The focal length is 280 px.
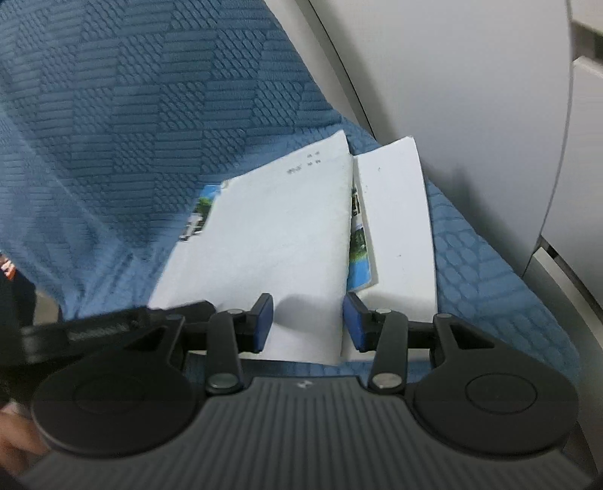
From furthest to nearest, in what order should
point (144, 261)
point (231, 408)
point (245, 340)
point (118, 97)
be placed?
point (144, 261)
point (118, 97)
point (245, 340)
point (231, 408)

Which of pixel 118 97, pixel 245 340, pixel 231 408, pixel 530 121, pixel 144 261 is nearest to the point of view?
pixel 231 408

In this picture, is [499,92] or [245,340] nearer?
[245,340]

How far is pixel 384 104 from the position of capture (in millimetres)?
370

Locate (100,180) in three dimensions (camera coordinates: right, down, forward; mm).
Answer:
(-261, -71, 278)

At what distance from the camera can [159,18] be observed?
0.639ft

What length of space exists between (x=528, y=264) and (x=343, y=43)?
386mm

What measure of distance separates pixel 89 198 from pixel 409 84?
42.8 cm

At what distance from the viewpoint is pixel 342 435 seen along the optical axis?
4.2 cm

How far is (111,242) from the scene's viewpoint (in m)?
0.360

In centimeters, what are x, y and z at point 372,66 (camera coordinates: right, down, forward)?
(8.7, -22.9, 32.0)

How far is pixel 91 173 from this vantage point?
26.7 centimetres

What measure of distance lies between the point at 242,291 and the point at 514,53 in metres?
0.264

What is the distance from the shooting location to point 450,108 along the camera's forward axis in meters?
0.245

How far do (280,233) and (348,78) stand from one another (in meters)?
0.305

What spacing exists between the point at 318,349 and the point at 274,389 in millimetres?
94

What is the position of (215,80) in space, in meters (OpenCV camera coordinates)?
(-0.101, -0.171, 0.260)

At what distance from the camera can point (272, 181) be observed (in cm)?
26.6

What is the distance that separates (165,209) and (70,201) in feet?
0.581

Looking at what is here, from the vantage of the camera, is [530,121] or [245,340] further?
[530,121]

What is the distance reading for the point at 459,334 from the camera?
76mm

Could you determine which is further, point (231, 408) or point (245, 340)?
point (245, 340)

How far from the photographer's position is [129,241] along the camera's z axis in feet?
1.102
